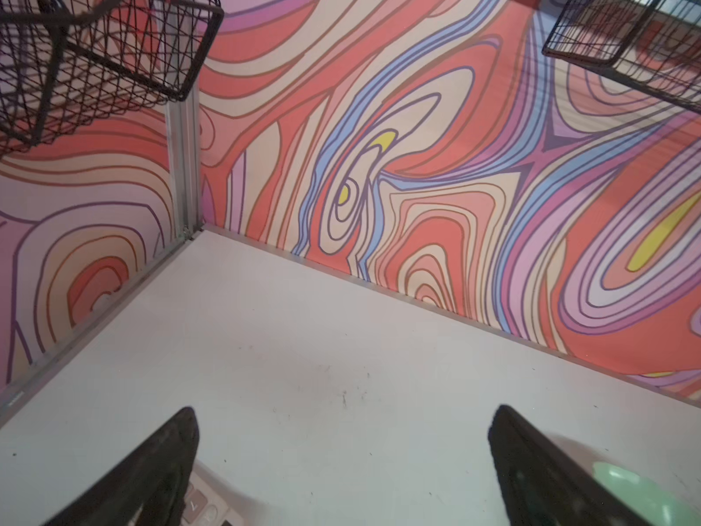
Now find how far the surface at [543, 361] is from the surface at [260, 280]. [millimeters] Just the number. Answer: 518
What's the distance from my viewpoint to the surface at [636, 65]? [millimeters] Just the number. Answer: 344
What's the distance between the surface at [636, 65] and the surface at [513, 303]? [millimeters] Just the number. Answer: 361
How far apart, point to point, are the surface at [355, 325] and the surface at [491, 391]? [millimeters] Just the number. Answer: 226
How far away does the surface at [543, 361] sit from the point where this was shot? [millimeters] Just the number. Answer: 543
